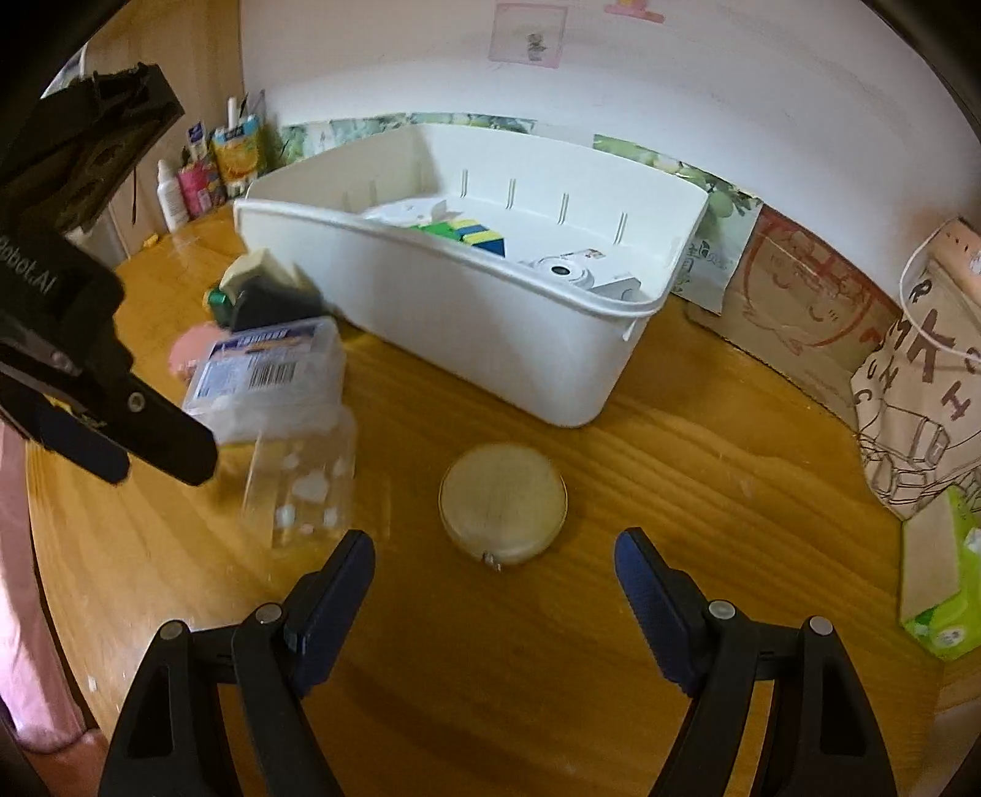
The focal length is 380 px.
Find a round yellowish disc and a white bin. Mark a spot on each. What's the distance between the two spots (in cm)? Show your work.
Round yellowish disc: pixel (502, 496), depth: about 15.3 cm
White bin: pixel (539, 341), depth: about 15.0 cm
Difference across the image: about 6.5 cm
Depth difference = 15.3 - 15.0 = 0.3 cm
Total distance = sqrt(difference across the image^2 + depth difference^2) = sqrt(6.5^2 + 0.3^2) = 6.5 cm
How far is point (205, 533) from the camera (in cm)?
14.5
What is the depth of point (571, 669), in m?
0.128
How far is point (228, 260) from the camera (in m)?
0.296
